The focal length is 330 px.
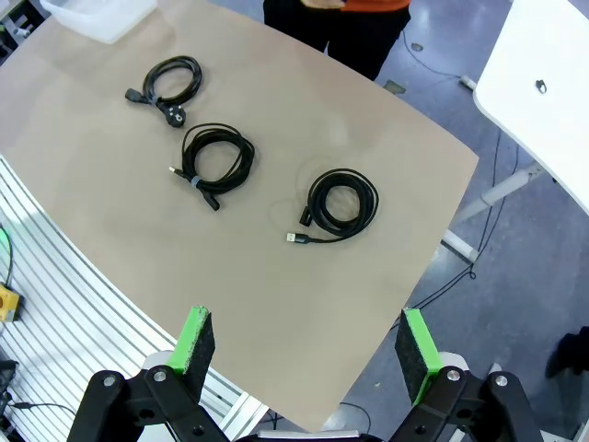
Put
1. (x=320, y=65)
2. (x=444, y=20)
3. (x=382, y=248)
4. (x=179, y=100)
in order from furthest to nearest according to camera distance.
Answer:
(x=444, y=20) → (x=320, y=65) → (x=179, y=100) → (x=382, y=248)

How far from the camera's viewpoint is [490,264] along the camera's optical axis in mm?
1468

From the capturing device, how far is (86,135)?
56.2cm

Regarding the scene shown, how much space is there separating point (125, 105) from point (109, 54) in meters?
0.180

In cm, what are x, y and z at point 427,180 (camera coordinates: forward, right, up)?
(57.4, 24.2, 8.9)

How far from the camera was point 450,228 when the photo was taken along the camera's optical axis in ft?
4.908

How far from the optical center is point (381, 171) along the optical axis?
22.53 inches

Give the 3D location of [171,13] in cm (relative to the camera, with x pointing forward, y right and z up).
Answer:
(65.2, -29.8, 52.1)

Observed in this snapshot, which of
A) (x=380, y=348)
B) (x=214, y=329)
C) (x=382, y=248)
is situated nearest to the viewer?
(x=214, y=329)

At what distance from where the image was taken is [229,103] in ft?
1.935

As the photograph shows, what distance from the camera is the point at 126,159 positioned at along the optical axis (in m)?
0.553

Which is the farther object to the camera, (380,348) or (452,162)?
(380,348)

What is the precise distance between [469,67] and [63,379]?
2432 millimetres

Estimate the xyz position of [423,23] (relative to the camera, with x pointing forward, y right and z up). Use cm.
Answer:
(182.2, 86.1, 136.9)

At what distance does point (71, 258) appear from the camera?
2.081 ft

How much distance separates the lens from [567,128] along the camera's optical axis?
2.156 ft

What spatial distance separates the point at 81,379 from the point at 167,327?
33.6 centimetres

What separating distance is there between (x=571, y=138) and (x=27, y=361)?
1505mm

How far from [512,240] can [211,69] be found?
64.28 inches

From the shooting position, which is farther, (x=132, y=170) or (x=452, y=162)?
(x=452, y=162)

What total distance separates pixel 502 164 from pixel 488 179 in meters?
0.161

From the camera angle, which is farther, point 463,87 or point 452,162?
point 463,87

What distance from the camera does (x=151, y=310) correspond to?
49.4cm
